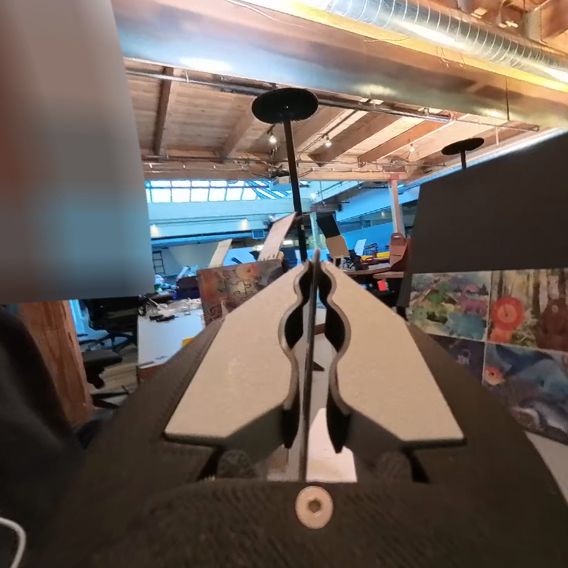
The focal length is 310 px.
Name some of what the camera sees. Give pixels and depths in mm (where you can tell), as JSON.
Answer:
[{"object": "puzzle frame board", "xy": [310, 342]}, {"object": "picture box", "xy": [528, 342], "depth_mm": 396}, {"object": "dark partition", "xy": [548, 201], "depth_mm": 435}, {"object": "dark sleeve", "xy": [3, 422], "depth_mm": 299}]

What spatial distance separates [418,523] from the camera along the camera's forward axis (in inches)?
1.77

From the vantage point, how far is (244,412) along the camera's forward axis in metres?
0.069

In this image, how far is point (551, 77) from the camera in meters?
3.301

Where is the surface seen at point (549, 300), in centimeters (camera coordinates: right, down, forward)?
(35.7, 2.4, 38.1)

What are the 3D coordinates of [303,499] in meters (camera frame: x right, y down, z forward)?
(0.004, 0.036, 0.050)

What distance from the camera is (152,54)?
2205 mm

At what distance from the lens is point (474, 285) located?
18.63 inches

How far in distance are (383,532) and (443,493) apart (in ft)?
0.040

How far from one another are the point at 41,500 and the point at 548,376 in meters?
0.562

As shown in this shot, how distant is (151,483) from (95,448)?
0.050 feet

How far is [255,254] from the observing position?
4848 mm

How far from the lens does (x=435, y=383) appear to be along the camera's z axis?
71 millimetres

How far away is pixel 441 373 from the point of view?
0.074 m
